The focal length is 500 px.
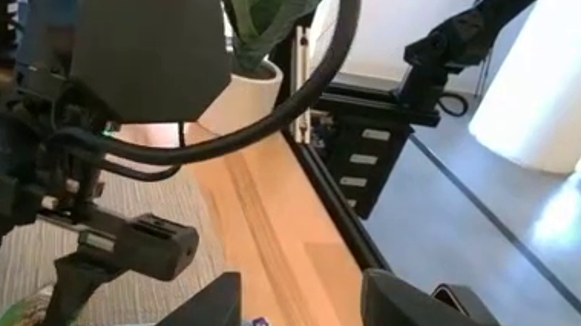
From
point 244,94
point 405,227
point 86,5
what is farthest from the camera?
point 405,227

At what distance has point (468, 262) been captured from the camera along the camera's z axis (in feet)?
6.744

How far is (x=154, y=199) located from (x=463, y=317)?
38.3cm

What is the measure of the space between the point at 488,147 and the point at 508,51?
59.2 centimetres

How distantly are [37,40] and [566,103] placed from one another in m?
3.218

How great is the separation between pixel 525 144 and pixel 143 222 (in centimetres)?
326.4

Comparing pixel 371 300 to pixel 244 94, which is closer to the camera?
pixel 371 300

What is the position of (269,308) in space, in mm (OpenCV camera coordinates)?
(-16, 108, 361)

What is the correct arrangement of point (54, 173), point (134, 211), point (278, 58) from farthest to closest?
point (278, 58)
point (134, 211)
point (54, 173)

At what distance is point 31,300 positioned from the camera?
27.9cm

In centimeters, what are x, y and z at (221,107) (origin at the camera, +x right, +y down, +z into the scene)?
(-8.1, -6.3, 57.6)

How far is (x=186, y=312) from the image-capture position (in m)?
0.079

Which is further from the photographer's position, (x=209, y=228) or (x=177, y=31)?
(x=209, y=228)

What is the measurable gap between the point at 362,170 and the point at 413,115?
0.117 metres

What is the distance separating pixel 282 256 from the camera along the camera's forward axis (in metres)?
0.421

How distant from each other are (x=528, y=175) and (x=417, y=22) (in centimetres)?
115.9

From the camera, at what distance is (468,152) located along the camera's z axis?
317.7cm

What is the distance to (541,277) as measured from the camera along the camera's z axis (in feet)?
6.989

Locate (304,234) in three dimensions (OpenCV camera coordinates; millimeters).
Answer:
(12, 67, 460)

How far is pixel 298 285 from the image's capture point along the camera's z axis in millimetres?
395

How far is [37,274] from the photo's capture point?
31.6 cm

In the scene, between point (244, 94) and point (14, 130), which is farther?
point (244, 94)

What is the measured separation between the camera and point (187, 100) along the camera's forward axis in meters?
0.203
